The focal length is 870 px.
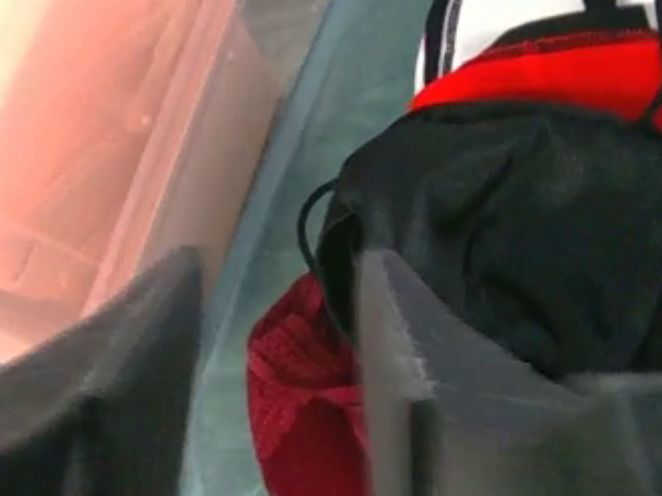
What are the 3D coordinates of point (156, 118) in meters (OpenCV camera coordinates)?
(-0.082, -0.061, 0.398)

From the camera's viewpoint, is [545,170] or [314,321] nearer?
[545,170]

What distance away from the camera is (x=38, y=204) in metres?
0.35

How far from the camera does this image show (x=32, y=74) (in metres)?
0.33

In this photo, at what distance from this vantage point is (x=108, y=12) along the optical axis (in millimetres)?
358

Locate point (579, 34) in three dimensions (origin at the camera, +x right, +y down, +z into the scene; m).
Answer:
(0.115, -0.099, 0.394)

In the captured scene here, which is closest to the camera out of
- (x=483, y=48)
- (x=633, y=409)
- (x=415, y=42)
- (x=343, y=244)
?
(x=633, y=409)

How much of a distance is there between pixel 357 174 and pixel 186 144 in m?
0.12

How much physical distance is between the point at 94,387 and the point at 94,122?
0.30 m

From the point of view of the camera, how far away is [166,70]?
0.40 m

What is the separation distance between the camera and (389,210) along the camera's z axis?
314mm

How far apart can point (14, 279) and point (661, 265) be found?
0.822ft

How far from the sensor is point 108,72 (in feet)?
1.19

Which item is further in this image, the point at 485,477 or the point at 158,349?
the point at 158,349

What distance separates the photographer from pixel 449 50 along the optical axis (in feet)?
1.35

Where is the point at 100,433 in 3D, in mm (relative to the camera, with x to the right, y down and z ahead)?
(-21, 16, 79)

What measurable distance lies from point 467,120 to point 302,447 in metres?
0.15

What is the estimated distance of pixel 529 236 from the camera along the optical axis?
336mm

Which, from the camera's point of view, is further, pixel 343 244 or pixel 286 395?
pixel 286 395

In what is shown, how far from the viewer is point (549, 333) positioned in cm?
32.7

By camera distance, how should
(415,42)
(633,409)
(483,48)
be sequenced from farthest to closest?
(415,42), (483,48), (633,409)

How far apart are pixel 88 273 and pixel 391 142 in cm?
14.8

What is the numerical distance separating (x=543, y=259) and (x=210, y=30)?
0.645 ft
